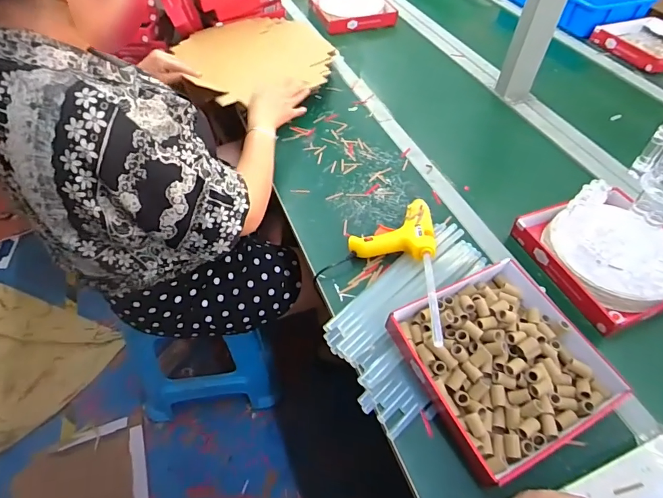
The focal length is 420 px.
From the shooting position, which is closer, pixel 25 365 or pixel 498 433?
pixel 498 433

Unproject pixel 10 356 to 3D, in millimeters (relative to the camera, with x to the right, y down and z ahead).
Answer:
(-1080, 362, 1377)

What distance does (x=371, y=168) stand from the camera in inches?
34.51

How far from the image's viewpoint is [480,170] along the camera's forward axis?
3.776ft

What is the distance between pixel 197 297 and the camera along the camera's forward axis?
816 mm

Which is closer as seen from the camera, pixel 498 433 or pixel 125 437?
pixel 498 433

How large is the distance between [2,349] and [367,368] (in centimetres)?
142.3

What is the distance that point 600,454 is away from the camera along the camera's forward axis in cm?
53.1

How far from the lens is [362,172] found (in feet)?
2.852

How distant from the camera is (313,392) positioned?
1.144 metres

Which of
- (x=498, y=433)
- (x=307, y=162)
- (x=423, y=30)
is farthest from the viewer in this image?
(x=423, y=30)

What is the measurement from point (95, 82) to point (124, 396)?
1.115 m

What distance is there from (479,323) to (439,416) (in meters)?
0.138

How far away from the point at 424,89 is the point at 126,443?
1384 mm

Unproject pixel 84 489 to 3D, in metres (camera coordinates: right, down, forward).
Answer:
(-0.668, 0.649, 1.107)

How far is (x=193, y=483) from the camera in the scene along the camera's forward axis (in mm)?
1105

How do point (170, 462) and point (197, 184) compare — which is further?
point (170, 462)

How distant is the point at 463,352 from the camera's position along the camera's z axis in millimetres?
556

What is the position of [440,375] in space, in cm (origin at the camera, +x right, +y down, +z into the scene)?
(14.4, 16.8, 55.3)

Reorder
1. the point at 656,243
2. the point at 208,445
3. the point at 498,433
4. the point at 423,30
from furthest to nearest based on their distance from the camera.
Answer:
the point at 423,30
the point at 208,445
the point at 656,243
the point at 498,433

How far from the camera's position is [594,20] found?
1267 millimetres

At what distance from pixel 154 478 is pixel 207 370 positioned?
0.323 m

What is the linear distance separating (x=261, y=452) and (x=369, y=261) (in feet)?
2.660
